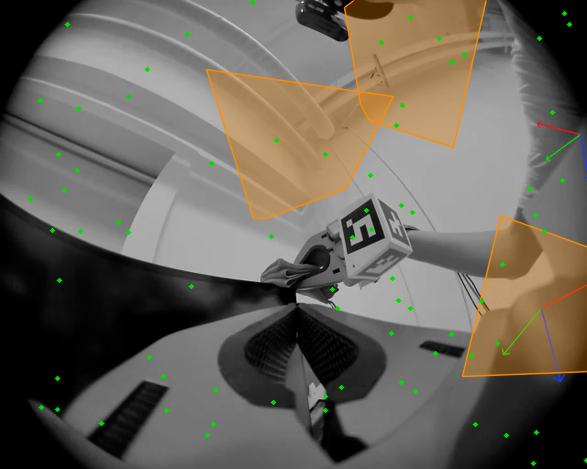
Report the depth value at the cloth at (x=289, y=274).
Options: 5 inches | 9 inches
9 inches
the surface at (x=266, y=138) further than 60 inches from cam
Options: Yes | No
No
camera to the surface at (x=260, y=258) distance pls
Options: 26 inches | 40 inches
26 inches
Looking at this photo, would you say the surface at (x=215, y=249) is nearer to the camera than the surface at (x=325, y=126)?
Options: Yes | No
Yes
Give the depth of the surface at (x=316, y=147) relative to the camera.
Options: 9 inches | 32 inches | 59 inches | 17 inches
59 inches
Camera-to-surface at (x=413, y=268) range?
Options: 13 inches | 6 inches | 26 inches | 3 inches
26 inches
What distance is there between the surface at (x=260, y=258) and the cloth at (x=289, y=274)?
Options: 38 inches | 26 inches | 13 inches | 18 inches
18 inches
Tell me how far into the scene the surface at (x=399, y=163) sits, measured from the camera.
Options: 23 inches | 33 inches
33 inches
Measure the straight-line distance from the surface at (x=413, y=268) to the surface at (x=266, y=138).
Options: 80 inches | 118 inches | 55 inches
55 inches
